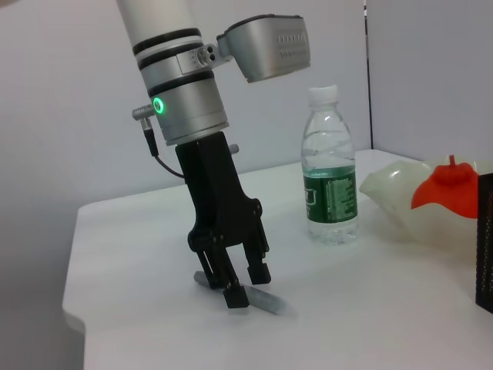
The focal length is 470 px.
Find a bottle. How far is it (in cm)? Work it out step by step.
Location: (327, 152)
Edge pixels: (323, 88), (334, 244)
Span in the image = √((334 - 323)² + (244 - 88)²) = 156 px
Physical span ≈ 17.6 cm
Depth = focal length × physical span / span in the image = 470 × 17.6 / 156 = 53.0 cm
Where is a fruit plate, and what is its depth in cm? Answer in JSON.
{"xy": [430, 223], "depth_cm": 47.5}
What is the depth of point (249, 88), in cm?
89.1
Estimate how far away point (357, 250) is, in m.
0.52
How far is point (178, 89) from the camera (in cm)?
36.2
